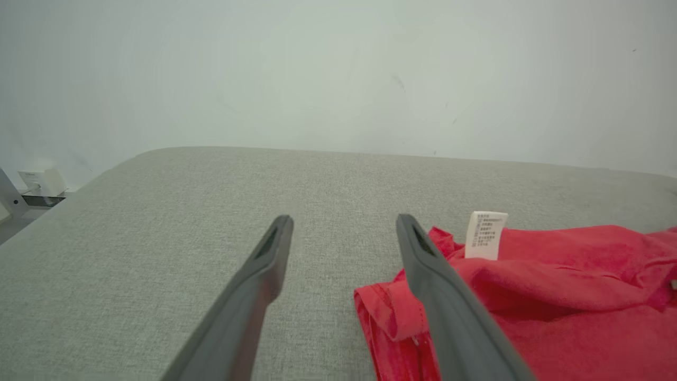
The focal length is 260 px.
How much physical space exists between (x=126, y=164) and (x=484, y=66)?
72.8 centimetres

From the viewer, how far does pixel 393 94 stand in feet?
2.048

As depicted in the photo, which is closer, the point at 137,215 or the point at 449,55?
the point at 137,215

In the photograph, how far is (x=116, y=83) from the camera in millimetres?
623

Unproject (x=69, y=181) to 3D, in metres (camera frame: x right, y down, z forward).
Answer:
(-0.821, -0.004, 0.777)

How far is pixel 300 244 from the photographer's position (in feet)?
0.755

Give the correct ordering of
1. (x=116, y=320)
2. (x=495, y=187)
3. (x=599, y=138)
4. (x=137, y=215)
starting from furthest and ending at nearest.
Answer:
(x=599, y=138) > (x=495, y=187) > (x=137, y=215) > (x=116, y=320)

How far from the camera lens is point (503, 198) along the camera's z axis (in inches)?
11.87

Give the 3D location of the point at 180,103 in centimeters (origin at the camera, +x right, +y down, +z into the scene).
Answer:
(-38.7, -19.7, 64.6)

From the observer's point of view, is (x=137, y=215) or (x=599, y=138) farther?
(x=599, y=138)

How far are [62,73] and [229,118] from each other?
1.387 ft

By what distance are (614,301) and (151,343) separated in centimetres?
29.7

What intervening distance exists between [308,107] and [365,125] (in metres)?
0.149

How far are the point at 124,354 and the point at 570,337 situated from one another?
0.268 meters

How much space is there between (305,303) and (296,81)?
0.540m

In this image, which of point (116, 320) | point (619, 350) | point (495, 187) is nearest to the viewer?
point (619, 350)

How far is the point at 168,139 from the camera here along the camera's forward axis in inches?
27.52

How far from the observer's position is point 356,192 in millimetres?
305

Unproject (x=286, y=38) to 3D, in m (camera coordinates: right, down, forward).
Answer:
(-0.106, -0.313, 0.565)

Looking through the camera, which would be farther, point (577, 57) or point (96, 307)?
point (577, 57)

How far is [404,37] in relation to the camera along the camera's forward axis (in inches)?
22.15

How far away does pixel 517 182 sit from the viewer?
0.342 meters

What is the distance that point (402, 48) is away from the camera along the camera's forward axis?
0.575m
